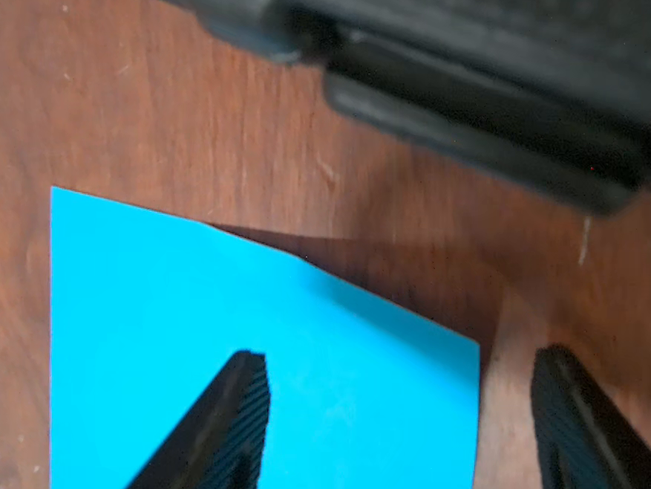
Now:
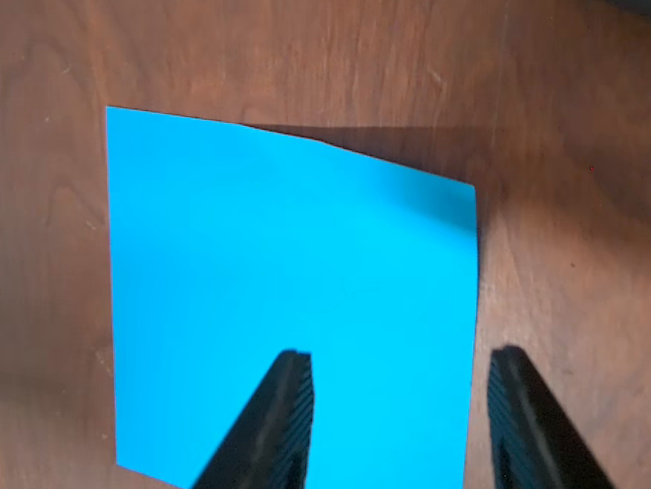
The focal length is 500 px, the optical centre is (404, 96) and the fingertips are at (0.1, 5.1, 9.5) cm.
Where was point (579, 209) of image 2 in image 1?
[492, 312]
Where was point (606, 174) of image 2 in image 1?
[522, 275]
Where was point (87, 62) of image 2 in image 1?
out of view
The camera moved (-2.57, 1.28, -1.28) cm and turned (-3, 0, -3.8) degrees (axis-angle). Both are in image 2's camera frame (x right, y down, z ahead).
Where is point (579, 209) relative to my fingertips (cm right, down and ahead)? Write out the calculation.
In image 1: (492, 312)
Lens distortion: small
Corrected for the turn = (492, 312) rotated by (3, 0, 3.8) degrees = (477, 287)
Parallax in x = 477 - 579 = -102 px
Pixels from centre = 477 - 404 = 73 px
Depth = (focal length * move right - pixels from centre * move ahead) / parallax = (500 * (-2.57) - 73 * (-1.28)) / (-102) = (-1285 - (-93.44)) / (-102) = -1191.56 / (-102) = 11.7 cm
Right of the camera = (x - centre x) * depth / focal length = (579 - 404) * 11.7 / 500 = 4.1 cm
Down from the camera = (y - centre y) * depth / focal length = (209 - 96) * 11.7 / 500 = 2.6 cm
From the fingertips = (right, down, depth) - fingertips = (4.1, 2.6, 11.7) - (0.1, 5.1, 9.5) = (4.0, -2.5, 2.2) cm
Between the fingers? no
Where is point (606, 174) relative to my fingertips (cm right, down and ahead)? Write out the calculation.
In image 1: (522, 275)
Lens distortion: small
Corrected for the turn = (522, 275) rotated by (3, 0, 3.8) degrees = (509, 253)
Parallax in x = 509 - 606 = -97 px
Pixels from centre = 509 - 404 = 105 px
Depth = (focal length * move right - pixels from centre * move ahead) / parallax = (500 * (-2.57) - 105 * (-1.28)) / (-97) = (-1285 - (-134.4)) / (-97) = -1150.6 / (-97) = 11.9 cm
Right of the camera: about 4.8 cm
Down from the camera: about 1.7 cm
From the fingertips = (right, down, depth) - fingertips = (4.8, 1.7, 11.9) - (0.1, 5.1, 9.5) = (4.7, -3.4, 2.4) cm
Between the fingers? no
